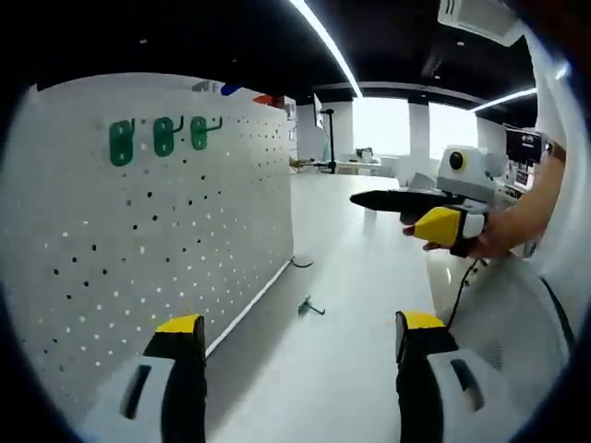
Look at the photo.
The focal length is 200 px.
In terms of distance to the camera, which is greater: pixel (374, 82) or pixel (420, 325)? pixel (374, 82)
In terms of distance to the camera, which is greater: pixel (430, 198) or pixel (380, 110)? pixel (380, 110)
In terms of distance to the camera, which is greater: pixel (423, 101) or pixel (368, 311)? pixel (423, 101)
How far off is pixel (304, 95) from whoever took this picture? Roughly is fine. 4.5 metres
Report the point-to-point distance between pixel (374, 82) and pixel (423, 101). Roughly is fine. 1.7 metres
